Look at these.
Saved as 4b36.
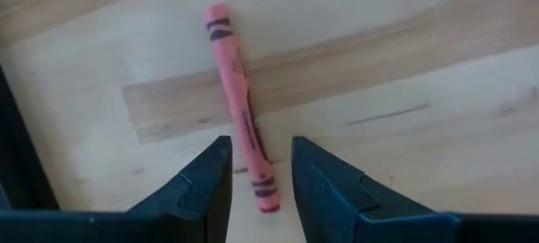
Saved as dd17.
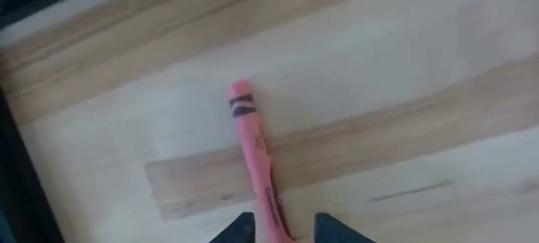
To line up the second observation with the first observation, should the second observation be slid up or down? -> up
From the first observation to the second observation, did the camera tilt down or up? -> up
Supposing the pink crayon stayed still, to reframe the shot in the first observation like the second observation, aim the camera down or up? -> up
